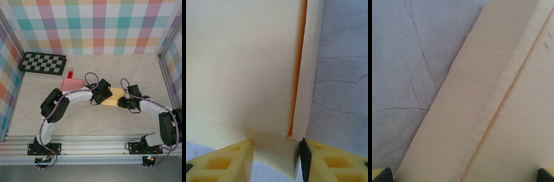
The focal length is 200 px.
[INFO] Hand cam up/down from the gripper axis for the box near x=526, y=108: up
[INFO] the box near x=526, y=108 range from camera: 8cm
